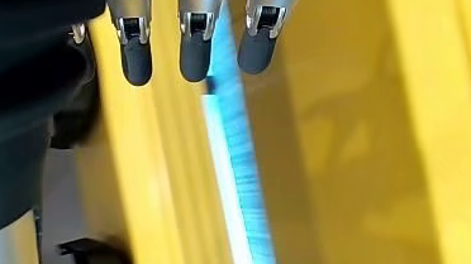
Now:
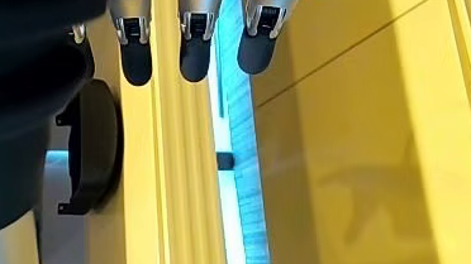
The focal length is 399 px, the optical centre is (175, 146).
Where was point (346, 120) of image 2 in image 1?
[325, 27]
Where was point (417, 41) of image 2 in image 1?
out of view
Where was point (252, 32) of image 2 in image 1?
on the gripper
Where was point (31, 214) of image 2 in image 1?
on the gripper
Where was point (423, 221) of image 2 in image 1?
[405, 118]
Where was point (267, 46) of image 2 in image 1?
on the gripper
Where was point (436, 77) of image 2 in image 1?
out of view
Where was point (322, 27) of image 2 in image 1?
out of view
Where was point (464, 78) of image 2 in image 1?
out of view
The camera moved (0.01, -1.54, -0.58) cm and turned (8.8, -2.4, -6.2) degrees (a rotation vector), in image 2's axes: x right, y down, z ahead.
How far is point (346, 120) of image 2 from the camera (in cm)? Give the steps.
Match in image 1: (325, 27)
Lens distortion: small
With the camera's turn undone = (325, 27) rotated by (-8.8, 2.4, 6.2) degrees = (348, 107)
Shift in y = 107 - 120 = -13 px
Pixels from centre = 107 - 146 = -39 px
Depth = (focal length · move down - pixels from centre · move ahead) / shift = (399 · (-1.54) - (-39) · (-0.58)) / (-13) = (-614.46 - 22.62) / (-13) = -637.08 / (-13) = 49.0 cm
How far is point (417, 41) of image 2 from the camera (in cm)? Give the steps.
Match in image 1: out of view, so can't triangulate
Estimated depth ≈ 39.9 cm
